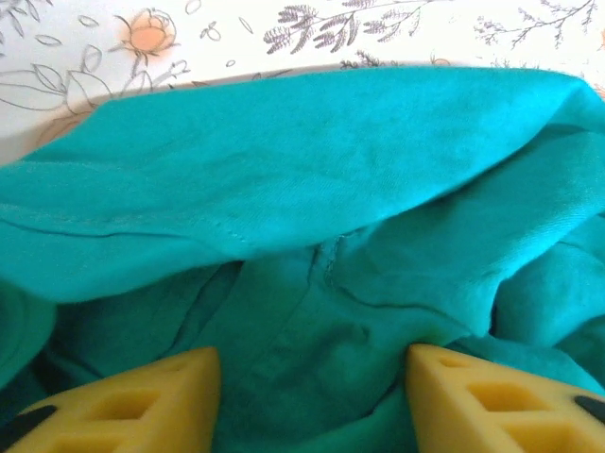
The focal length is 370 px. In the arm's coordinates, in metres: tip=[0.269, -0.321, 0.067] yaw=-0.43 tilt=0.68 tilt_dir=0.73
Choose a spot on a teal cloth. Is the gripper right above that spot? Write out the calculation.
Teal cloth: at (309, 226)
Going straight down, the gripper lands at: (309, 359)
Offset right in the picture ≈ -0.001 m
Offset up in the picture ≈ 0.035 m
Picture right, in the arm's axes = (cos(yaw), sin(yaw)) = (cos(-0.43), sin(-0.43)) = (0.909, -0.417)
Picture up, in the arm's axes = (-sin(yaw), cos(yaw)) = (0.417, 0.909)
Move = offset right × picture right + offset up × picture up = -0.001 × (0.909, -0.417) + 0.035 × (0.417, 0.909) = (0.014, 0.032) m
Target = tip + move = (0.269, -0.321) + (0.014, 0.032) = (0.283, -0.289) m
Length of the move = √(0.014² + 0.032²) = 0.035 m
Lined up (within 0.02 m)? 0.035 ≥ 0.02, so no
